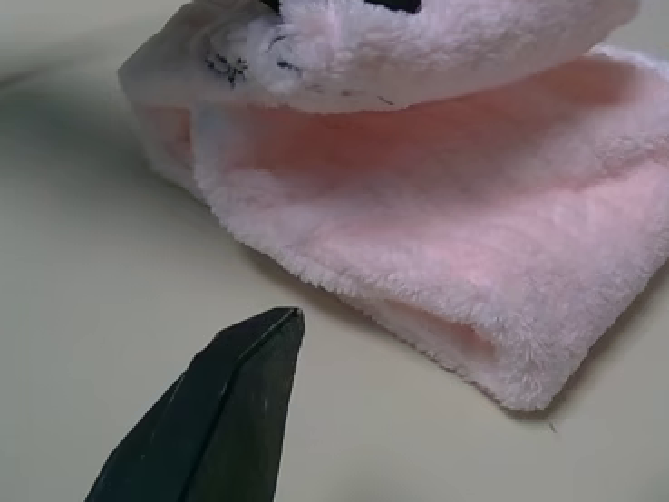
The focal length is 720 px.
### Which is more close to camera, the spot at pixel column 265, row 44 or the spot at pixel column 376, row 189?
spot at pixel column 265, row 44

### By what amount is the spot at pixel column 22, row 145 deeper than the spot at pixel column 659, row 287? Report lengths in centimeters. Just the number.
4.8

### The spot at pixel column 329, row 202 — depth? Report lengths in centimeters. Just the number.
21.3

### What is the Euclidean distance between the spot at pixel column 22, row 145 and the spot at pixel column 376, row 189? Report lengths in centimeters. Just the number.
12.7

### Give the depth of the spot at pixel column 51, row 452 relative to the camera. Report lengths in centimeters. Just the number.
17.0

